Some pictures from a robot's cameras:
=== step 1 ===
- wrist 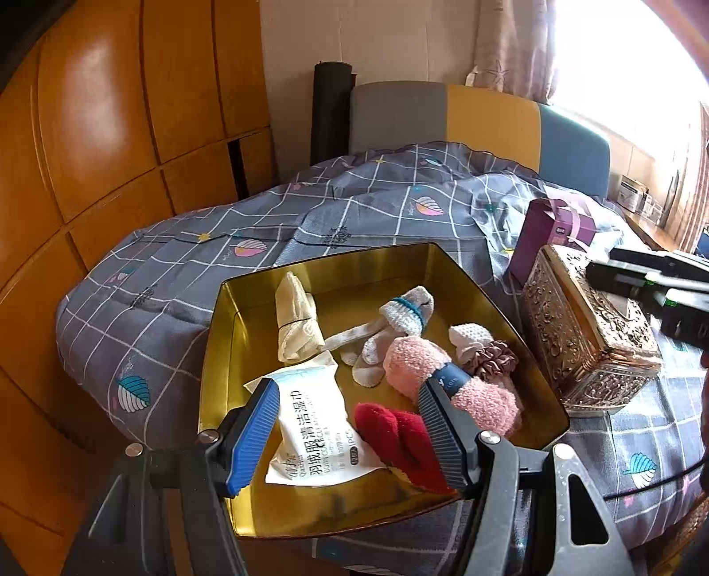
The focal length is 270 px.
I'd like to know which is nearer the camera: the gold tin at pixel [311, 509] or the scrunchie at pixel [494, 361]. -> the gold tin
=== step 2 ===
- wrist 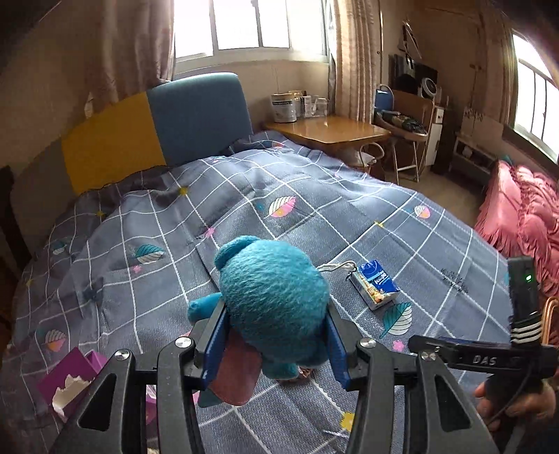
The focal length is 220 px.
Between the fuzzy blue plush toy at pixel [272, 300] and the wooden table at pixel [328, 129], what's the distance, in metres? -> 1.071 meters
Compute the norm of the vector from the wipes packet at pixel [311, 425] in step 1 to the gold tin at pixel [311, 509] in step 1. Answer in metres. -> 0.073 meters
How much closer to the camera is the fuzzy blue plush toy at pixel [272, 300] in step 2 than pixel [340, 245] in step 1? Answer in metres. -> 0.354 meters
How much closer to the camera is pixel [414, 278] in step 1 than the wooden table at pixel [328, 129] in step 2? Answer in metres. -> 0.574 meters
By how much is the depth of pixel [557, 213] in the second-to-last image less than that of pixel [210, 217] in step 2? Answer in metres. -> 0.214 meters
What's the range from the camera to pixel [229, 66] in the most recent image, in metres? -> 0.821 meters
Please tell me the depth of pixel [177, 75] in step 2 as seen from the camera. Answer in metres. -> 0.718 meters
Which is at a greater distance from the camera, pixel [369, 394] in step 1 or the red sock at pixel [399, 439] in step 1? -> pixel [369, 394] in step 1
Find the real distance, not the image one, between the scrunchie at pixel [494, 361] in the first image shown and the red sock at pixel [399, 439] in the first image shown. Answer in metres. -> 0.108 meters
